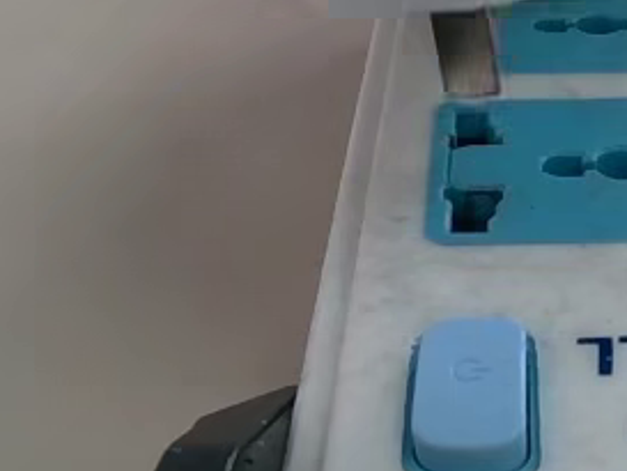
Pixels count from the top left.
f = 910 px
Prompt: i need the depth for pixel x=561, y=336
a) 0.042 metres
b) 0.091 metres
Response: b

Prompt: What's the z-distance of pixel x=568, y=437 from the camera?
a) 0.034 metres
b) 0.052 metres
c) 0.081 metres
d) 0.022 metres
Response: c

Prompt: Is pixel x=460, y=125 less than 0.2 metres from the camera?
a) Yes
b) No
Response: a

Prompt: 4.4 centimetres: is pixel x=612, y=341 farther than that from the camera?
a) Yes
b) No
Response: a

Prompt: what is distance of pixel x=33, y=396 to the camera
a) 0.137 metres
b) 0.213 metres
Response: a

